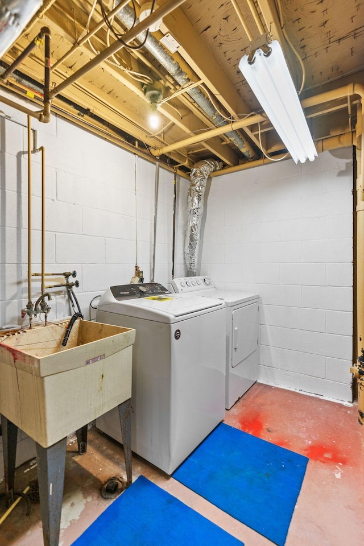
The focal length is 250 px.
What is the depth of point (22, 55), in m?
1.287
